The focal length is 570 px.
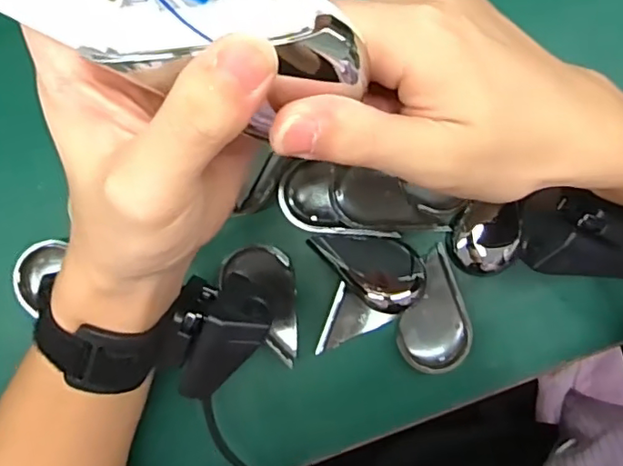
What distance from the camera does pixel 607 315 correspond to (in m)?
0.39

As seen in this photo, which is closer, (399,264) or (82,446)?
(82,446)

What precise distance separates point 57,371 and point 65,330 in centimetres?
2.4

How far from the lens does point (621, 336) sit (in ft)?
1.28

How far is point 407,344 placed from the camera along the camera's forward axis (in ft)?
1.29

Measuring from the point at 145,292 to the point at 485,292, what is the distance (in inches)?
9.57

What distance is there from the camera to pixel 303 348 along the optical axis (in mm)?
395

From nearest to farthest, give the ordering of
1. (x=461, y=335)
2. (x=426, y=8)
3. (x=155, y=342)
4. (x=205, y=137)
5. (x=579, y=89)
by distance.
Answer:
(x=205, y=137) < (x=426, y=8) < (x=579, y=89) < (x=155, y=342) < (x=461, y=335)

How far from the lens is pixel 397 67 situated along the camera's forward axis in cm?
18.9

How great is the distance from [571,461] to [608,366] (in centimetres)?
24.8

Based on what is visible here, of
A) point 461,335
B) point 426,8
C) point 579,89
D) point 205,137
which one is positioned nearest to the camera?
point 205,137

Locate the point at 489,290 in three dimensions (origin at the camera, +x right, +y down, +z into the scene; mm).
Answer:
(126, 40, 391)

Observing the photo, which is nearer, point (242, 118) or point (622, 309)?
point (242, 118)

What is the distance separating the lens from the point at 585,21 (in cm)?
42.1

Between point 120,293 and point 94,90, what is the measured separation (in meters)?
0.09

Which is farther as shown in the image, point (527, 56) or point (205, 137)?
point (527, 56)

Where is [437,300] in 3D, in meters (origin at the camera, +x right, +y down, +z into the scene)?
(0.089, 0.047, 0.393)

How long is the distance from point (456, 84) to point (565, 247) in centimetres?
12.8

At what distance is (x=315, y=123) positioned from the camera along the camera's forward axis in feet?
0.58

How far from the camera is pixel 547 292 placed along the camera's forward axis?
0.39 meters

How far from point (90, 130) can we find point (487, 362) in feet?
1.03

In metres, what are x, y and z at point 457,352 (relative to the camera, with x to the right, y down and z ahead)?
(0.101, 0.082, 0.382)

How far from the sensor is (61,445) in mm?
288
